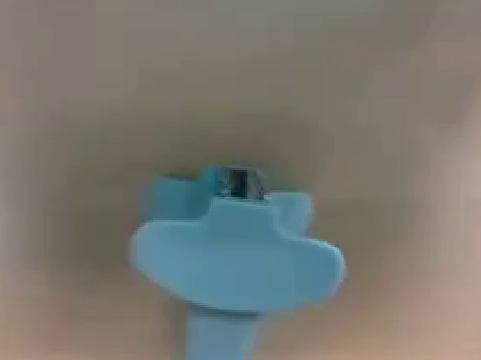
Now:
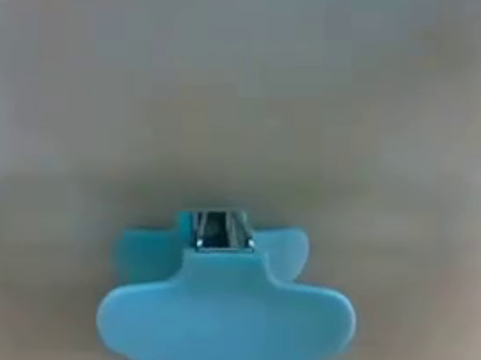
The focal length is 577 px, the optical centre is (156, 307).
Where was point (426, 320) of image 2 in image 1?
[395, 264]
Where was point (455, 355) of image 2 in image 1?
[419, 295]
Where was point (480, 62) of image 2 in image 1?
[440, 42]
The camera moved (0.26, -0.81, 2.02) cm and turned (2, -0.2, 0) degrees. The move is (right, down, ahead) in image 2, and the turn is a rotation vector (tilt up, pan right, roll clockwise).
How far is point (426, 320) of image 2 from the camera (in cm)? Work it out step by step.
Same point in image 1: (395, 264)
Lens distortion: small
Without the rotation = (395, 264) rotated by (-2, 0.2, 0) degrees = (397, 284)
Disparity in y = 284 - 320 = -36 px
Pixels from centre = 284 - 307 = -23 px
Depth = (focal length · move down - pixels from centre · move ahead) / disparity = (577 · (-0.81) - (-23) · 2.02) / (-36) = (-467.37 - (-46.46)) / (-36) = -420.91 / (-36) = 11.7 cm
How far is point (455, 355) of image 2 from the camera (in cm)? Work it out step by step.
Same point in image 1: (419, 295)
Lens distortion: small
Without the rotation = (419, 295) rotated by (-2, 0.2, 0) degrees = (421, 315)
Disparity in y = 315 - 355 = -40 px
Pixels from centre = 315 - 307 = 8 px
Depth = (focal length · move down - pixels from centre · move ahead) / disparity = (577 · (-0.81) - 8 · 2.02) / (-40) = (-467.37 - 16.16) / (-40) = -483.53 / (-40) = 12.1 cm
